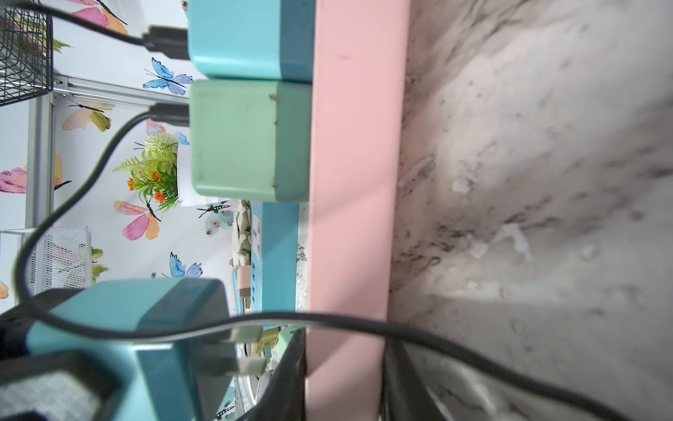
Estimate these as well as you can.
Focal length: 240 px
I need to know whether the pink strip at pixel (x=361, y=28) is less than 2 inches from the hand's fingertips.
No
